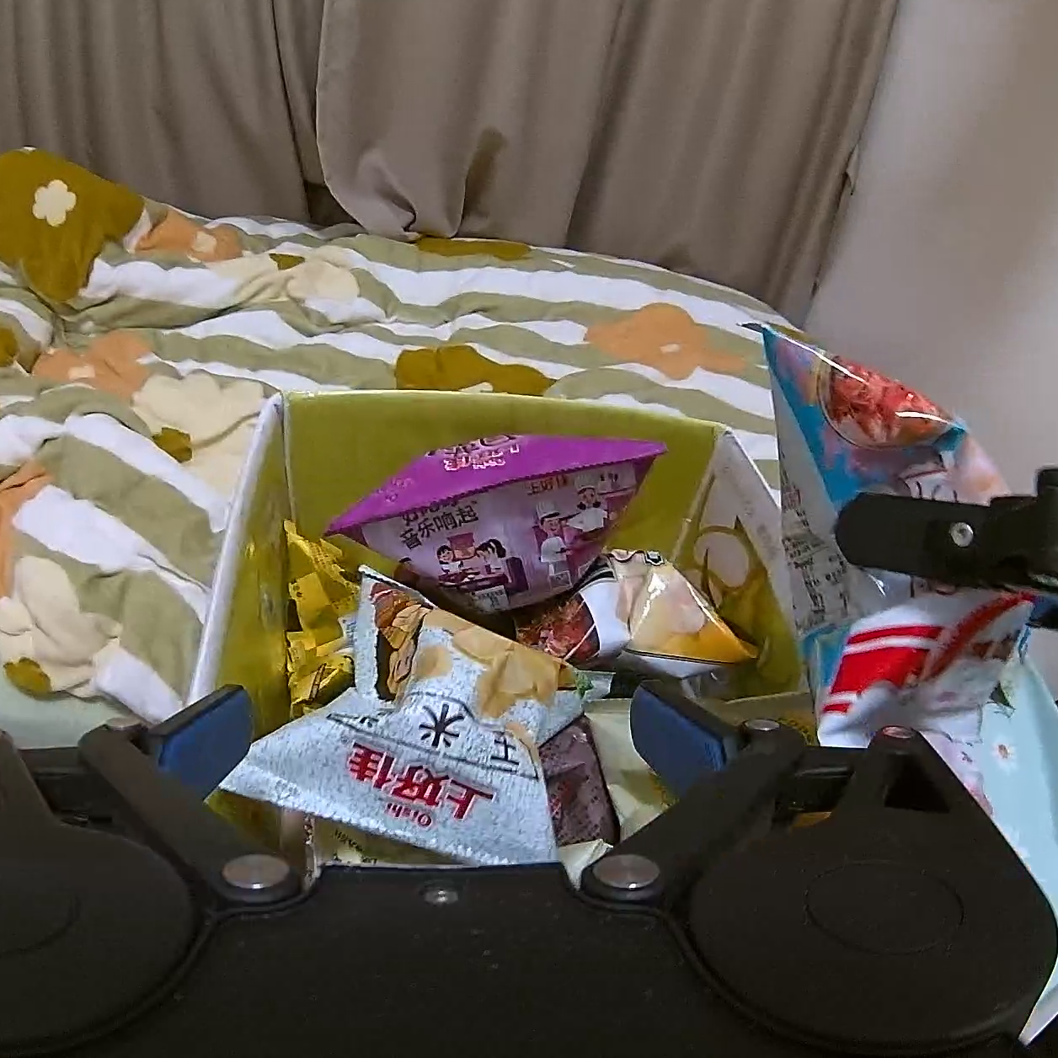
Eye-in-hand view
Prompt: How wide do my fingers need to spread to hold the purple bag located at [504, 520]? A rough figure will do.
Response: 78 mm.

Prompt: Of the box and the purple bag located at [504, 520], which has the smaller depth?
Response: The purple bag.

Prompt: length the purple bag located at [504, 520] please
A rough figure will do.
Response: 116 mm.

Prompt: Estimate the true distance between the box located at [323, 451] and the purple bag located at [504, 520]. A rough figure will do.
Response: 100 mm.

